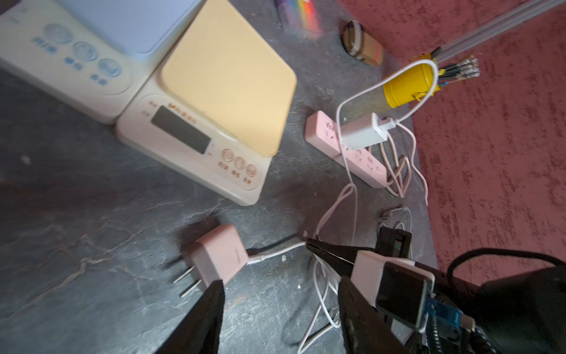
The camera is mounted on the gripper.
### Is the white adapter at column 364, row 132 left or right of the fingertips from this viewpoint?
right

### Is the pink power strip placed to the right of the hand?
yes

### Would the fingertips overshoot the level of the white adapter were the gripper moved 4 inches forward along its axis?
no

